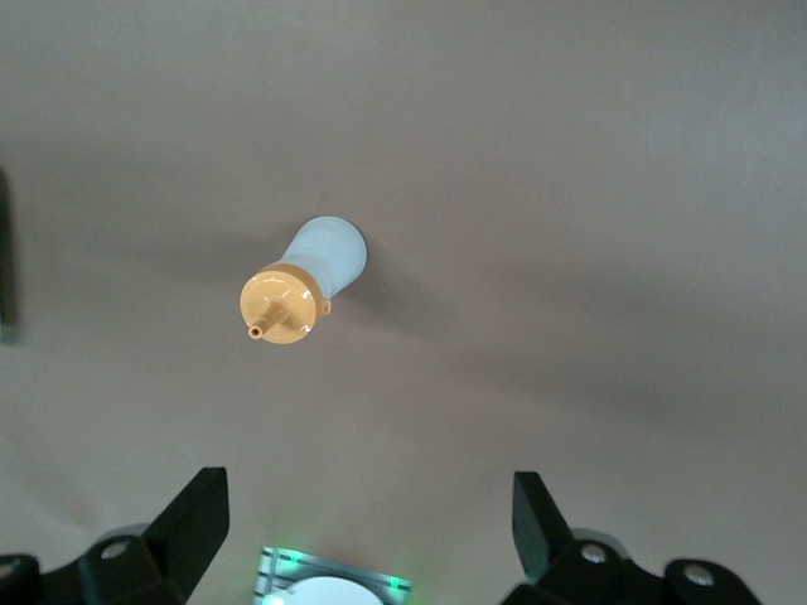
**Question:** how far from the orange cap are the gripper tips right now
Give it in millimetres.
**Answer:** 185

